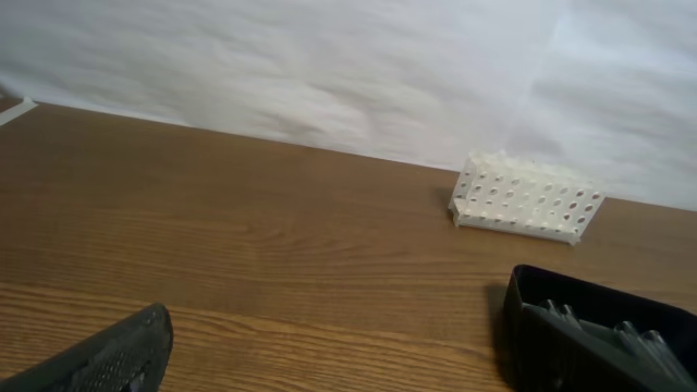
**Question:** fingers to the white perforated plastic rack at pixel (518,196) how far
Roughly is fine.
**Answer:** 17 in.

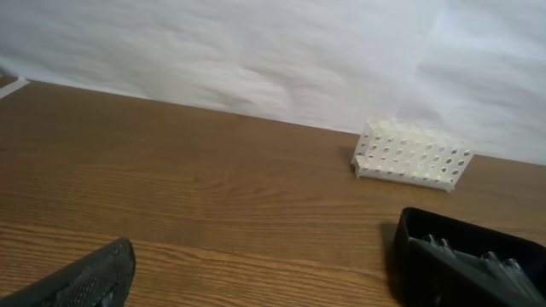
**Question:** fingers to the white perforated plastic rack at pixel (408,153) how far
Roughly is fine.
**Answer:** 17 in.

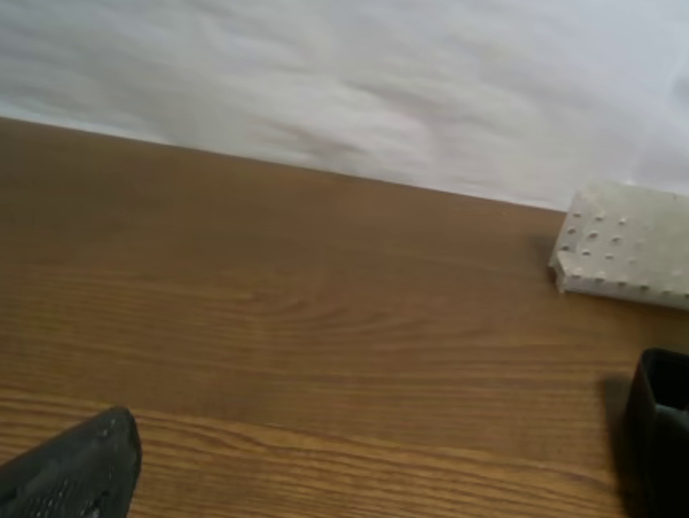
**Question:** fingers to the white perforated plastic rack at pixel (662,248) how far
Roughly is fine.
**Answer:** 17 in.

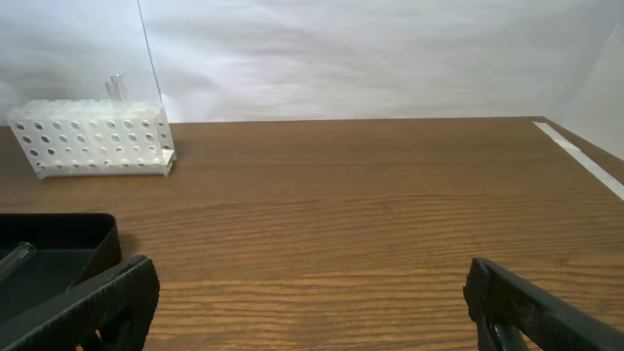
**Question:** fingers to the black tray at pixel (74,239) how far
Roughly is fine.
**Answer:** 13 in.

